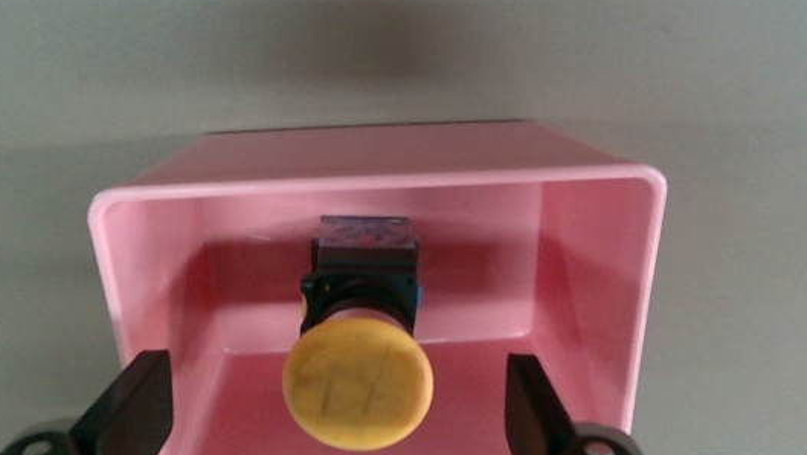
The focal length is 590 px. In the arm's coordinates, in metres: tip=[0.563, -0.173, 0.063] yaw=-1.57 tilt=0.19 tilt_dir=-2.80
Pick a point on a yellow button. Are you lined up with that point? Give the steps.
Yellow button: at (357, 387)
Going straight down, the gripper lands at: (344, 370)
Gap right in the image ≈ 0.004 m
Gap up in the image ≈ 0.007 m (measured in the arm's xy plane; from this camera angle, the point appears below the landing spot)
Image right, in the arm's axes = (cos(yaw), sin(yaw)) = (cos(-1.57), sin(-1.57)) = (0.001, -1.000)
Image up, in the arm's axes = (-sin(yaw), cos(yaw)) = (1.000, 0.001)
Move = gap right × image right + gap up × image up = 0.004 × (0.001, -1.000) + 0.007 × (1.000, 0.001) = (0.007, -0.004) m
Target = tip + move = (0.563, -0.173) + (0.007, -0.004) = (0.570, -0.177) m
Length of the move = √(0.007² + (-0.004)²) = 0.008 m
Lined up (within 0.02 m)? 0.008 < 0.02, so yes
